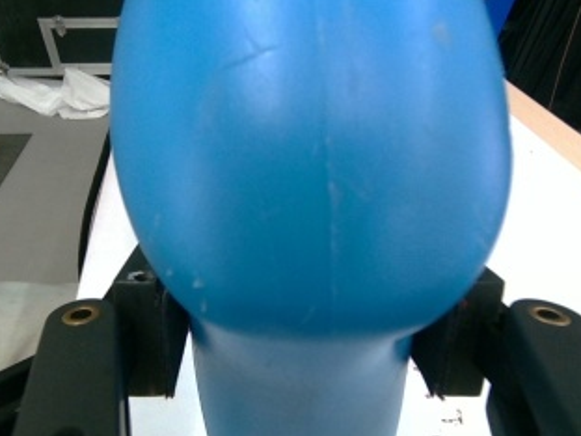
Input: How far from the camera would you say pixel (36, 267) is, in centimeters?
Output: Around 107.6 cm.
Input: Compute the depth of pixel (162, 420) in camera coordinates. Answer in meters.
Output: Around 0.232 m.
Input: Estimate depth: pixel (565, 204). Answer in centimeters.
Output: Around 42.0 cm.
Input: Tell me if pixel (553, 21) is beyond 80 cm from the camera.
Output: Yes.
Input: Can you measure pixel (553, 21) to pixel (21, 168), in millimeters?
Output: Around 1894 mm.
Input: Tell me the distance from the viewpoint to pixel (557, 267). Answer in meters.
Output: Around 0.354 m.
